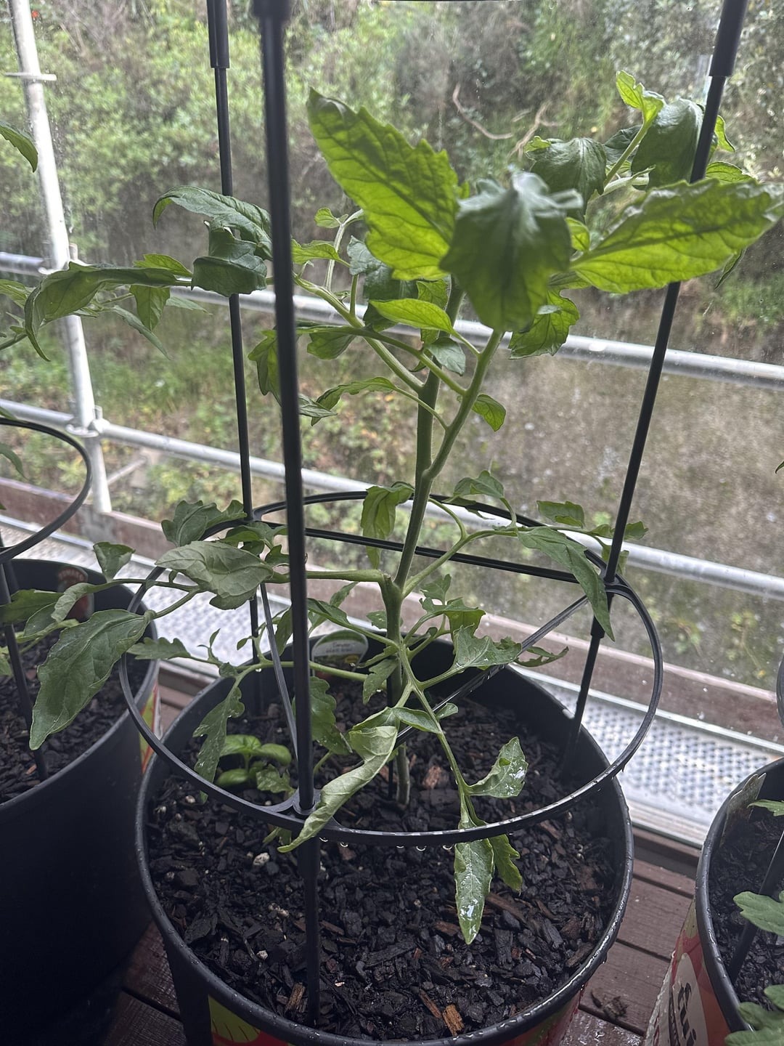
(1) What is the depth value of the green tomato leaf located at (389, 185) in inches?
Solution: 16.6 in
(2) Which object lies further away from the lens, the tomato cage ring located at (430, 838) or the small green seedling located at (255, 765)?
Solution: The small green seedling
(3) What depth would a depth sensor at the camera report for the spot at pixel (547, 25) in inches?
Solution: 32.9 in
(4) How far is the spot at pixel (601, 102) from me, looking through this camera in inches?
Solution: 33.4 in
